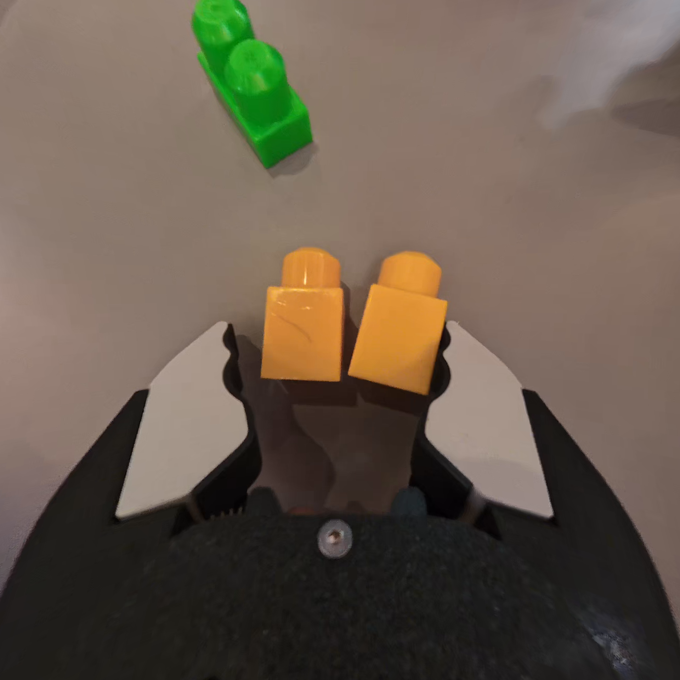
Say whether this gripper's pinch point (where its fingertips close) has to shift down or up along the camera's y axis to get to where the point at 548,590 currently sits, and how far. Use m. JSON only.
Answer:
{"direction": "down", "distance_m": 0.047}

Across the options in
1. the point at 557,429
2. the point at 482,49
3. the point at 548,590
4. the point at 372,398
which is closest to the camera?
the point at 548,590

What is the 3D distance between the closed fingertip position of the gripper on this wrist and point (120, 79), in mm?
202

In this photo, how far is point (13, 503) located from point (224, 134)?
223mm

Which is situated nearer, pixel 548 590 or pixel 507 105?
pixel 548 590

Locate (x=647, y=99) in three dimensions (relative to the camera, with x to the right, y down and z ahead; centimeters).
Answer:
(16.4, -12.8, 15.2)

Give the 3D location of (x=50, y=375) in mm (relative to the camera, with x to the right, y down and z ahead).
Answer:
(-153, 19, 151)

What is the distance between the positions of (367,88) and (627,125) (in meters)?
0.140

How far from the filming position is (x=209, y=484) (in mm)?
62

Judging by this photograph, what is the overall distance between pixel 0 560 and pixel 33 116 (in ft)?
0.808

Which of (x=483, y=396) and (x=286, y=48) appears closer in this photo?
(x=483, y=396)

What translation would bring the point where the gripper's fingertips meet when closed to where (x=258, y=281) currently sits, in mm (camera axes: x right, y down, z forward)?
(-42, -21, 8)

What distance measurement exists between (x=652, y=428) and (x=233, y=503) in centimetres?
18.0

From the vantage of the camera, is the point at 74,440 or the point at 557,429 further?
the point at 74,440

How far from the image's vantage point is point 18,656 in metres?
0.040

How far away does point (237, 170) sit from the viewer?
0.529 ft

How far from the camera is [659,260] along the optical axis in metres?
0.141

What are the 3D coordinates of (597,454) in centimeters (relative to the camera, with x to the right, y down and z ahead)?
(11.8, 5.3, 13.0)

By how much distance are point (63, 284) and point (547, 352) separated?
0.840ft

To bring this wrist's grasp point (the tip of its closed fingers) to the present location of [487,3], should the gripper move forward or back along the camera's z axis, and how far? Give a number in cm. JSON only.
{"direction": "forward", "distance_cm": 2.3}

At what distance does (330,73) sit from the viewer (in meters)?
0.166

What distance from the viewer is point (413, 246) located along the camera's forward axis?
0.490 feet

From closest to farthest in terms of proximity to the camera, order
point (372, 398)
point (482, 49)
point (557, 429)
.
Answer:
point (557, 429) → point (372, 398) → point (482, 49)

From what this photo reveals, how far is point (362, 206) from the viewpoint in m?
0.154

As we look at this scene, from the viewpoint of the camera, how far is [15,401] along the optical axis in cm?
15.0

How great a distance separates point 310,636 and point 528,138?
21.6 cm

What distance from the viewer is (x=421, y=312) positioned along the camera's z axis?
4.47 inches
